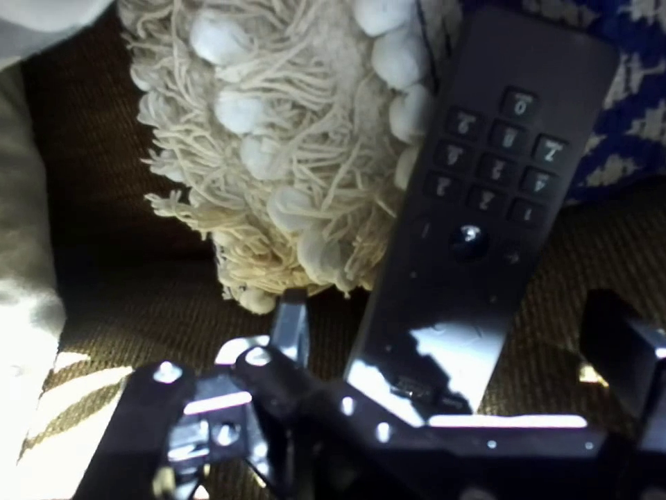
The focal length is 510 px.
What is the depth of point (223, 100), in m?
0.166
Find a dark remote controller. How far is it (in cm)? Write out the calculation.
Location: (532, 70)
Opposite edges: (406, 196), (543, 243)
Span in pixels = sqrt((543 - 406)^2 + (243 - 196)^2) = 145 px
Physical span: about 4.2 cm
Distance from the camera = focal length * physical span / span in pixels = 510 * 4.2 / 145 = 14.8 cm
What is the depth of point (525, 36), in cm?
13.4
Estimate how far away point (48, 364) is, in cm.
22.2
